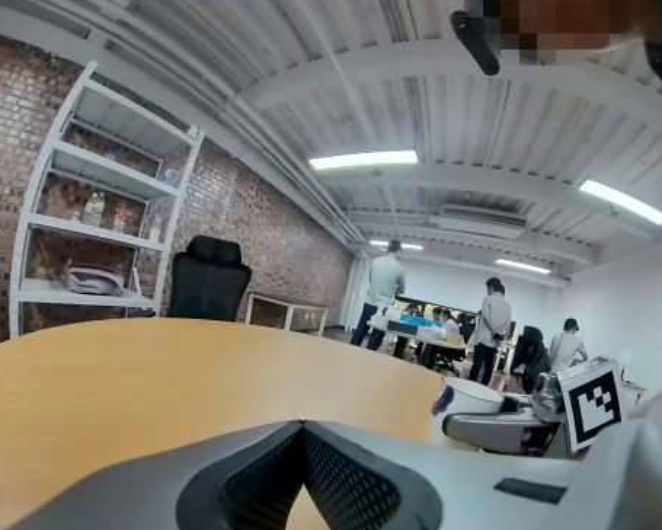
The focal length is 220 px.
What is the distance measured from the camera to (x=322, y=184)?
3445mm

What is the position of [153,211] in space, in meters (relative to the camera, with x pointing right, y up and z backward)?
(-1.565, 0.545, -1.626)

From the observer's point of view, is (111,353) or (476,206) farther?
(476,206)

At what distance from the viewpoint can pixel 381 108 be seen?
214.8 cm

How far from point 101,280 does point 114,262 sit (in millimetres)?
591

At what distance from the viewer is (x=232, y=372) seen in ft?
1.121

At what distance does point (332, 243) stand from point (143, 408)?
5146 millimetres

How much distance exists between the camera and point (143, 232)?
1557 mm

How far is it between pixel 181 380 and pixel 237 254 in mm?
1138

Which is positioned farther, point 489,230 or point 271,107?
point 489,230

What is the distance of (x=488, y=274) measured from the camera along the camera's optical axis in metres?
4.590

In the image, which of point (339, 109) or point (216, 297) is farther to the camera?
point (339, 109)

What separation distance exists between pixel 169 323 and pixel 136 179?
1.228 metres

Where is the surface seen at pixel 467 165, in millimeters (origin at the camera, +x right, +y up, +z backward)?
(1767, 1330, -2619)

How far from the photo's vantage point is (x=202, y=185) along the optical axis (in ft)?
6.927

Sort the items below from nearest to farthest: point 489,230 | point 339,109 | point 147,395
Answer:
point 147,395
point 339,109
point 489,230

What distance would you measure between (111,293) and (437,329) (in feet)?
7.935

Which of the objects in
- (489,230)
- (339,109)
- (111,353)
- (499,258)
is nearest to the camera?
(111,353)

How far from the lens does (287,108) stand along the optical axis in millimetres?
2336

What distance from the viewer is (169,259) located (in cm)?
183.5

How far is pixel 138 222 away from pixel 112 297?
2.842 ft

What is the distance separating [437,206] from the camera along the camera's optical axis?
389.7cm

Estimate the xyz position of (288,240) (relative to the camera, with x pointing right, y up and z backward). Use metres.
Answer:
(-0.700, 0.413, -3.665)
